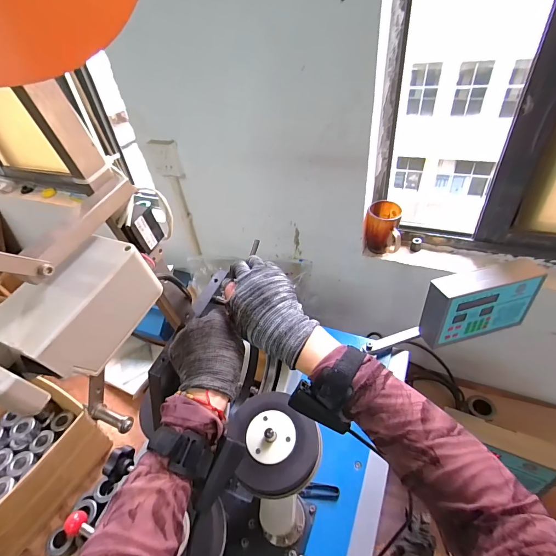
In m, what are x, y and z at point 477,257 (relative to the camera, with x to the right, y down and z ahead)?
(0.488, -0.050, 0.805)

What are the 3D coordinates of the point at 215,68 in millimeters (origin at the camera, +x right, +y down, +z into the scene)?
(-144, -486, 764)

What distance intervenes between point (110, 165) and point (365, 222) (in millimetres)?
623

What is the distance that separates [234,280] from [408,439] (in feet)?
0.793

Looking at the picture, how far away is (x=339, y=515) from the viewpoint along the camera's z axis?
0.581 metres

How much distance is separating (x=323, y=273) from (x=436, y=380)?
441 mm

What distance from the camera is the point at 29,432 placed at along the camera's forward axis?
90.6 centimetres

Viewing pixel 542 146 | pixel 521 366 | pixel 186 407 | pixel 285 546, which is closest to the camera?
pixel 186 407

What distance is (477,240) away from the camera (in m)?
0.794

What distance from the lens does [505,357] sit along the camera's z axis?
962 mm

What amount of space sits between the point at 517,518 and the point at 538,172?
0.670 m

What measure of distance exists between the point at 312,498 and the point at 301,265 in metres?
0.562

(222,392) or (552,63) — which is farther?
(552,63)

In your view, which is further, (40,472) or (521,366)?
(521,366)

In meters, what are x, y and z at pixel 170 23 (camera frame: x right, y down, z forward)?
(-0.235, -0.557, 0.723)

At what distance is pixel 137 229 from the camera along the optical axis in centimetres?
29.9

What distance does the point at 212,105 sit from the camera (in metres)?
0.819

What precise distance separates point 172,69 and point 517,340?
1.139 meters

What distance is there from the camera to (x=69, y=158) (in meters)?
0.250

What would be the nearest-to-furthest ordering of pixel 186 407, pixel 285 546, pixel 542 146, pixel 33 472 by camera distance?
pixel 186 407
pixel 285 546
pixel 542 146
pixel 33 472

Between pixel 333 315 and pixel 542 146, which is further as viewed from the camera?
pixel 333 315

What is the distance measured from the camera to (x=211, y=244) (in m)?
1.047

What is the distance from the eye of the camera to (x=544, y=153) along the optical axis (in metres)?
0.640
